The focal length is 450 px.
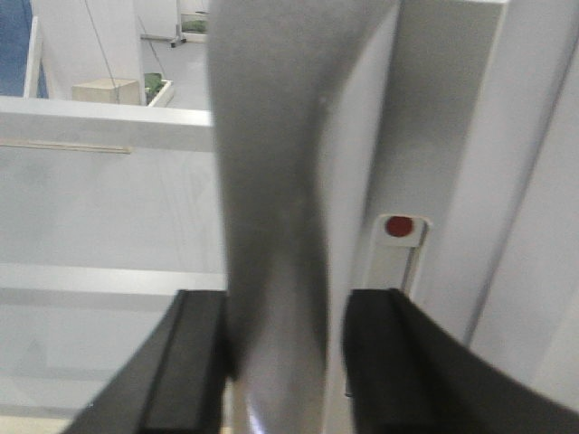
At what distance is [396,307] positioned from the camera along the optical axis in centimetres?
10.1

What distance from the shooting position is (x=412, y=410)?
7.3 cm

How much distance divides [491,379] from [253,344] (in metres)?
0.05

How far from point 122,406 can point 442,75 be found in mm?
171

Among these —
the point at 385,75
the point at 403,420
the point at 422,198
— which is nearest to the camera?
the point at 403,420

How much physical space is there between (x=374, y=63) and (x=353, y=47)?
40 mm

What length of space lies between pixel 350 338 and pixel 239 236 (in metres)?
0.04

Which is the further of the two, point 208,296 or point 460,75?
point 460,75

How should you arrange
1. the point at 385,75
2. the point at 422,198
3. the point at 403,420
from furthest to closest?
1. the point at 422,198
2. the point at 385,75
3. the point at 403,420

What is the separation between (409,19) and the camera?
0.18m

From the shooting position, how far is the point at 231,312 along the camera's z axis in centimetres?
9.6

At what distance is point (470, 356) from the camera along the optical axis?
0.08 metres

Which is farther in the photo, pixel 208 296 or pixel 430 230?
pixel 430 230

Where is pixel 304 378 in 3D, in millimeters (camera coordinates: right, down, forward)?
(4, 41, 103)

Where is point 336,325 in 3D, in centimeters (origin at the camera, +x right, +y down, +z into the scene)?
(1.1, 2.9, 10.6)

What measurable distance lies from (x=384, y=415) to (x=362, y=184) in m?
0.13

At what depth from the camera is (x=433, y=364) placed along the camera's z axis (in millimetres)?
80

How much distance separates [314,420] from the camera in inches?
4.44

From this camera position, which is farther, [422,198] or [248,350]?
[422,198]

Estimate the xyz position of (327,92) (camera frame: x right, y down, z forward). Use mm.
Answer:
(6, -17, 69)

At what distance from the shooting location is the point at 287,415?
108 millimetres

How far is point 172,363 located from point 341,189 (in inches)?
2.00

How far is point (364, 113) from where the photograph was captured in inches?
4.75
